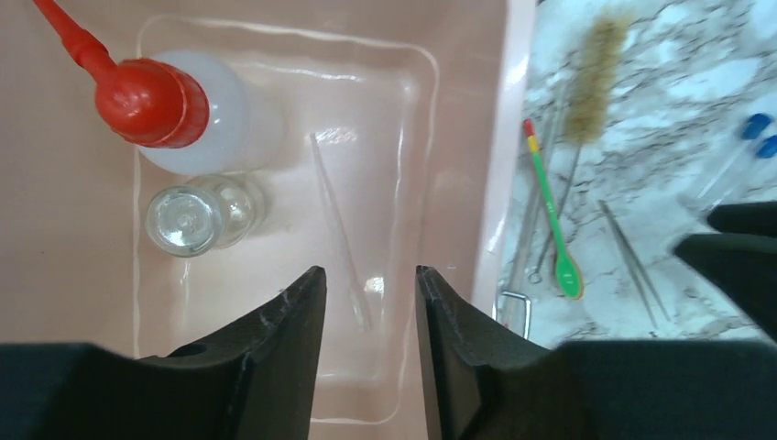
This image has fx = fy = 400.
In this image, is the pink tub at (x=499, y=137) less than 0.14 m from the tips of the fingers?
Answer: yes
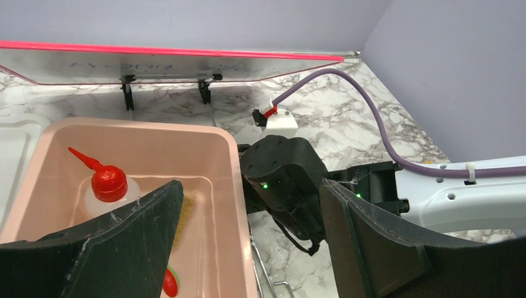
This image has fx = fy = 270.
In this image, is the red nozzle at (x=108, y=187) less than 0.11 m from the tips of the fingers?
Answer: no
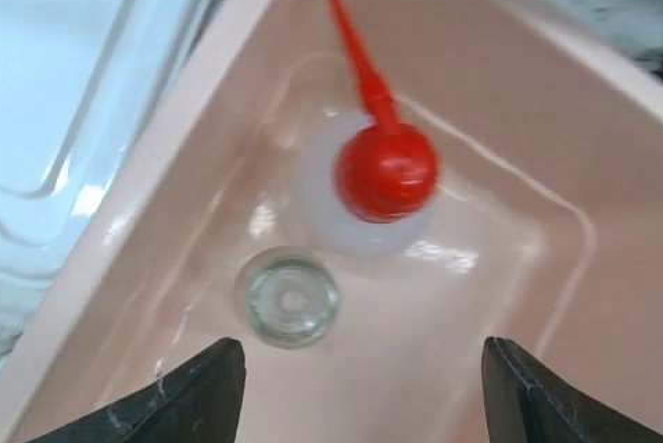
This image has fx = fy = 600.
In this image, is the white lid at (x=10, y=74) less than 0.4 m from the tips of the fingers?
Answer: yes
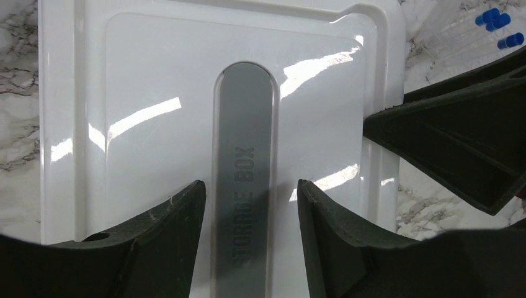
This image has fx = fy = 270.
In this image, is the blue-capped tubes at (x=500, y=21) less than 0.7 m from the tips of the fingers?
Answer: yes
